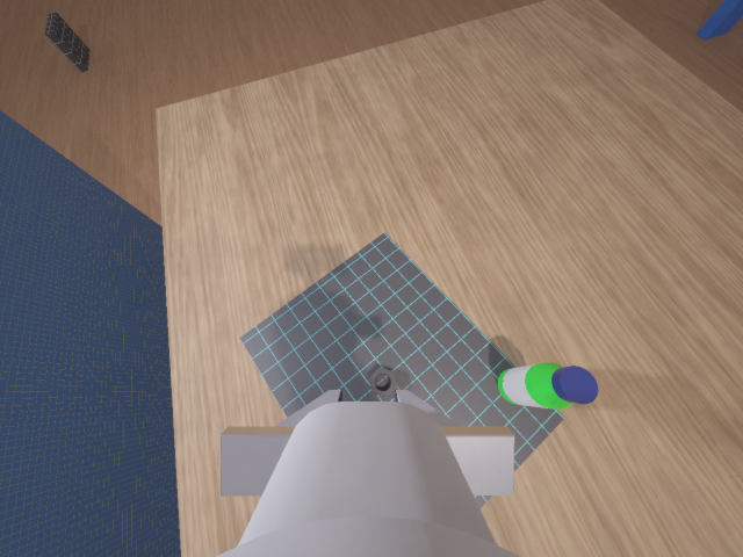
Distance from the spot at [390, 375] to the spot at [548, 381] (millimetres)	167 millimeters
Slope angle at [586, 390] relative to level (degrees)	0 deg
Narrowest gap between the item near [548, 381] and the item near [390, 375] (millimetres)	126 millimeters
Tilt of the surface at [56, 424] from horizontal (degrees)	90 deg
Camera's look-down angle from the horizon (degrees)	68 deg
